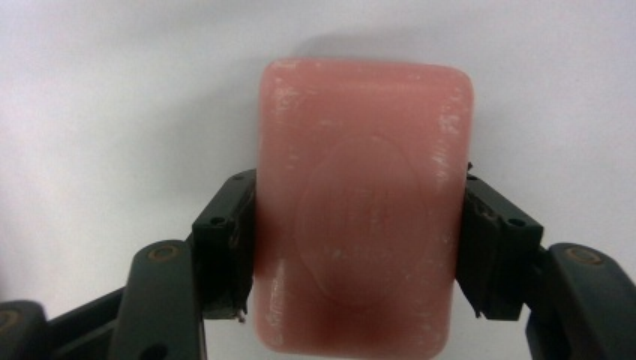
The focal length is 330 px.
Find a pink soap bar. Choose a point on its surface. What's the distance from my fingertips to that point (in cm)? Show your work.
Where the fingertips would meet: pixel (343, 198), depth ≈ 11.2 cm
Pink soap bar: pixel (365, 120), depth ≈ 7.4 cm
Forward = object depth − fingertip depth = 7.4 − 11.2 = -3.8 cm
Right of the fingertips ≈ 0.2 cm
Down from the fingertips ≈ -2.0 cm
Total distance = √(forward² + right² + down²) = √((-3.8)² + 0.2² + (-2.0)²) = 4.3 cm
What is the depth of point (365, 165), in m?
0.07
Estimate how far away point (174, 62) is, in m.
0.10
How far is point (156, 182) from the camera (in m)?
0.11
